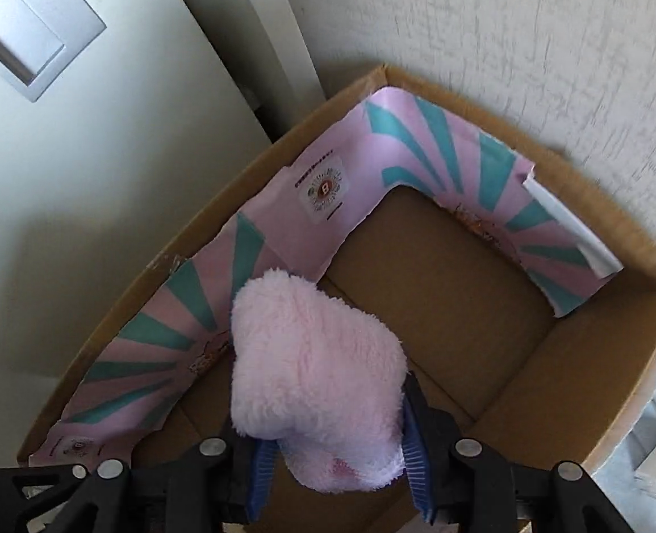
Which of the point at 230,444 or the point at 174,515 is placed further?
the point at 230,444

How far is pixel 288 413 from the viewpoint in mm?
79

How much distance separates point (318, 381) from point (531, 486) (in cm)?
6.0

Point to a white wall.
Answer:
(564,48)

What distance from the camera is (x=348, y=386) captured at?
0.298 feet

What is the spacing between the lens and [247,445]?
0.076 meters

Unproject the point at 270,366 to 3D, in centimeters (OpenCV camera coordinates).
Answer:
(-1.5, 2.5, 8.4)

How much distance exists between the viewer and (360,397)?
9.1 cm

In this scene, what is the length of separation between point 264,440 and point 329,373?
0.97 inches

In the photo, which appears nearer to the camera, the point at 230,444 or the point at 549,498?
the point at 549,498

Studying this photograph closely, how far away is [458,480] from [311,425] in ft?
0.129

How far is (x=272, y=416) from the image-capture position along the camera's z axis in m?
0.077

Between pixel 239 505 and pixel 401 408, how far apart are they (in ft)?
0.190

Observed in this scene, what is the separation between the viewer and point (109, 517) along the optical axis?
4.6 cm

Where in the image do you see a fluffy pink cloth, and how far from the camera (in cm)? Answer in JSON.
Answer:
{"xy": [317, 380], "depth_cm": 8.6}

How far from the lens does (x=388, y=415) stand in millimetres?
95

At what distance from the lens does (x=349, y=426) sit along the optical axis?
0.088 m

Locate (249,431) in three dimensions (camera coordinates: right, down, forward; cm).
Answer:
(-1.9, 4.0, 7.7)
